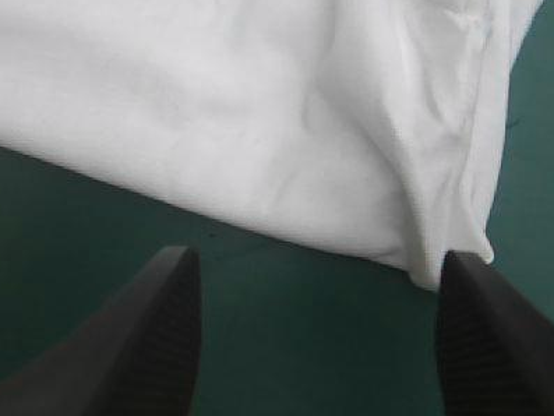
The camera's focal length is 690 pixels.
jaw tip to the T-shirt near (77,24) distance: 6.3 inches
